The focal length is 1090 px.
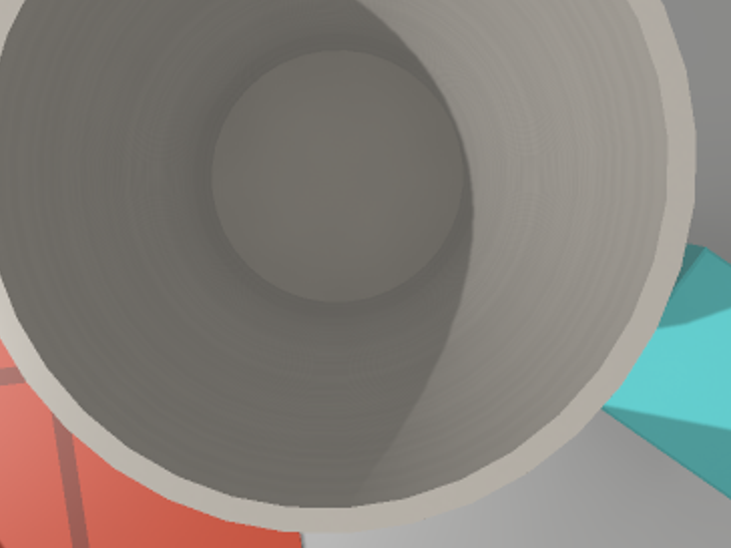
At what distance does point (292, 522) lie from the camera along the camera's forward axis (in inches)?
4.95

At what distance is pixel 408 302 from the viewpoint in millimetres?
212

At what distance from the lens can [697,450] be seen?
20.3 cm

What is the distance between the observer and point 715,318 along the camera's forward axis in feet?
0.66

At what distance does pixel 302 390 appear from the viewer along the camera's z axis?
0.17 m

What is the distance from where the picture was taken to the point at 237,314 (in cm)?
19.6

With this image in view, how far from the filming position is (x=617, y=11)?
12.5cm

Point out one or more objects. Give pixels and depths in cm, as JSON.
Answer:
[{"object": "block", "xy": [729, 378], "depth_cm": 20.2}, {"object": "cup", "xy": [326, 163], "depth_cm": 22.7}]
